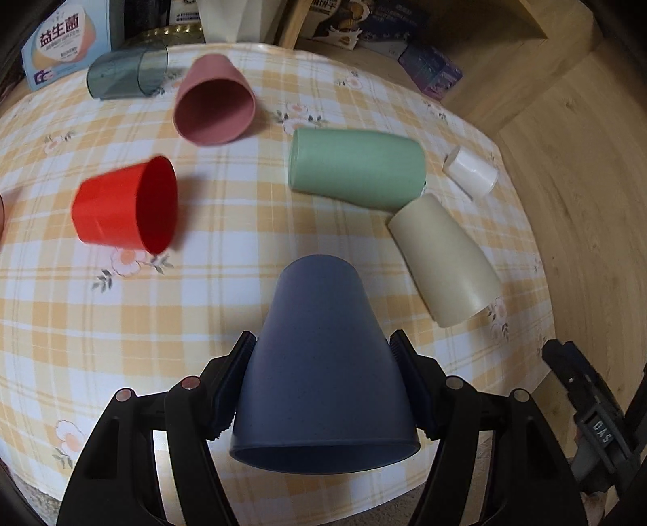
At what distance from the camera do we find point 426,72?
1.427ft

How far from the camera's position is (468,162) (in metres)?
0.275

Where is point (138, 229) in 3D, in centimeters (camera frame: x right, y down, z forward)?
(-10.1, -2.2, 10.9)

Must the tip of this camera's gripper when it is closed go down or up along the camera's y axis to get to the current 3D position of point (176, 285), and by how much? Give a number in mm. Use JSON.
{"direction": "up", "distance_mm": 23}

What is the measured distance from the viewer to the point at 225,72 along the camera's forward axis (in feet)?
0.468

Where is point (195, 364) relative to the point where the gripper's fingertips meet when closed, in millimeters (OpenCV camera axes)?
(-84, 29, 11)

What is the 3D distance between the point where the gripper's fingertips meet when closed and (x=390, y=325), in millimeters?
94

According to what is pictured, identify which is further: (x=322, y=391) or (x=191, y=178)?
(x=191, y=178)

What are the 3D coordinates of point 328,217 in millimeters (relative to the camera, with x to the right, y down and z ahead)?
(6, -44, 214)

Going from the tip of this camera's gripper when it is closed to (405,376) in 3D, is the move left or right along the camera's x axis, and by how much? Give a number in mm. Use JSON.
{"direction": "right", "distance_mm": 33}

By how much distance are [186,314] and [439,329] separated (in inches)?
8.71

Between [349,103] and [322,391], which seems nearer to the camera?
[322,391]

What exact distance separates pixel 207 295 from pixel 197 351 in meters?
0.039

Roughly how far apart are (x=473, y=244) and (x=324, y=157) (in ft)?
0.470

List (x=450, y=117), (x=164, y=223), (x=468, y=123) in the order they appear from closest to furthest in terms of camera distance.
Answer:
(x=164, y=223), (x=450, y=117), (x=468, y=123)

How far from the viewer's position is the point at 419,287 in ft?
0.687

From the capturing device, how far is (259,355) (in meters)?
0.092

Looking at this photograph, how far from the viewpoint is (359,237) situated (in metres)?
0.219

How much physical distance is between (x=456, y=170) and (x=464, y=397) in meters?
0.320

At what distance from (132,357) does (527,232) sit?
2.127 feet

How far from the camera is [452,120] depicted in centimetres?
40.8

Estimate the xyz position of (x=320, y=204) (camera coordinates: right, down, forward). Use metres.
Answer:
(-0.002, -0.057, 0.216)

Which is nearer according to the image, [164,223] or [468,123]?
[164,223]

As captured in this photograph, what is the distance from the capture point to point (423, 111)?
1.229 ft

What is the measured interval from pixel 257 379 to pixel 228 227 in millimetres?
132

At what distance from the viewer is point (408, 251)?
0.206 meters

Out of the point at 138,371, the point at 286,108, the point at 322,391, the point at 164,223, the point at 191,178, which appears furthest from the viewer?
the point at 286,108
